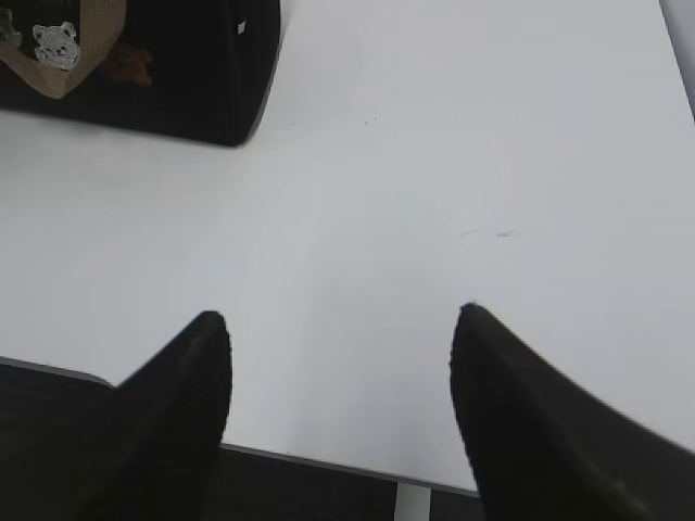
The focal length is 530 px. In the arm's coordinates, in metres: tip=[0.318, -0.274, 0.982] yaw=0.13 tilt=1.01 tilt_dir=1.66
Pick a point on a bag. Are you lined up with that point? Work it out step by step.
Bag: pixel (197, 76)
Where the gripper would land if lowered vertically: (310, 498)
Error right in the picture: about -0.093 m
Error up in the picture: about 0.276 m
Picture right, in the arm's axes = (cos(yaw), sin(yaw)) = (cos(0.13), sin(0.13)) = (0.992, 0.130)
Picture up, in the arm's axes = (-sin(yaw), cos(yaw)) = (-0.130, 0.992)
Move = error right * picture right + error up * picture up = -0.093 * (0.992, 0.130) + 0.276 * (-0.130, 0.992) = (-0.128, 0.262) m
Target = tip + move = (0.318, -0.274) + (-0.128, 0.262) = (0.190, -0.012) m
Length of the move = sqrt((-0.128)^2 + 0.262^2) = 0.292 m
Lined up (within 0.02 m)? 0.292 >= 0.02, so no
